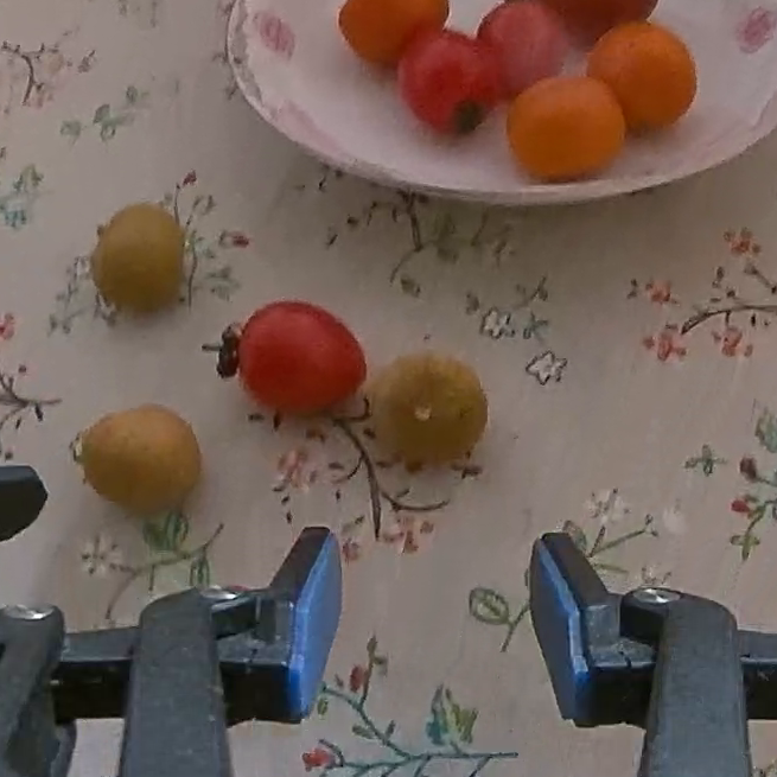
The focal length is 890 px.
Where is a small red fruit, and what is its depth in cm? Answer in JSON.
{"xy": [526, 34], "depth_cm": 25.5}
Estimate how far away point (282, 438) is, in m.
0.214
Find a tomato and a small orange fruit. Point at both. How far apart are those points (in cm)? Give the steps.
Tomato: at (294, 355), depth ≈ 20.1 cm
Small orange fruit: at (565, 125), depth ≈ 23.0 cm
Offset across the image ≈ 9.1 cm
Depth offset = 23.0 - 20.1 = 2.9 cm
Straight-line distance = sqrt(offset across the image^2 + depth offset^2) = sqrt(9.1^2 + 2.9^2) = 9.6 cm
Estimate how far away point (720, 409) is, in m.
0.210
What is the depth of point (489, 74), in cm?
24.6
